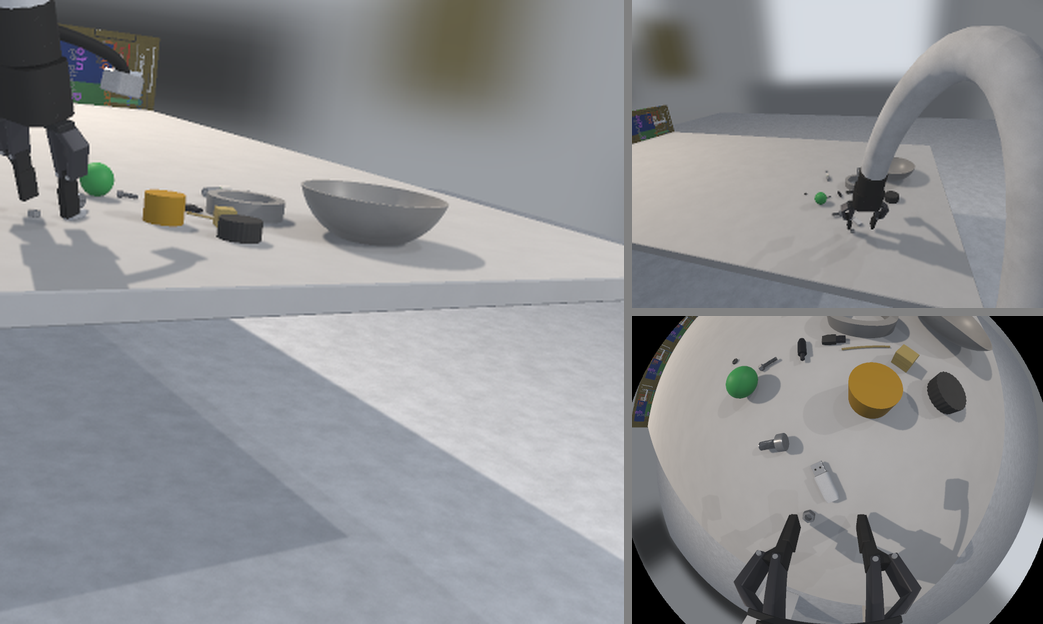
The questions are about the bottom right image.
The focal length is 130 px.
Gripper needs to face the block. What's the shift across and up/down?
8.2 cm right, 17.0 cm up.
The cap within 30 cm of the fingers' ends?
Yes.
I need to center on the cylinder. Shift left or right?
Right.
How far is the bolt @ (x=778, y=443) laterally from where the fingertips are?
4.6 cm left.
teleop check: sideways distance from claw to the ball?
9.4 cm left.
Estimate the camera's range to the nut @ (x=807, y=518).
14.4 cm.
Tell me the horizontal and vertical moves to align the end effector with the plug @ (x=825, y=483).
0.2 cm left, 3.7 cm up.
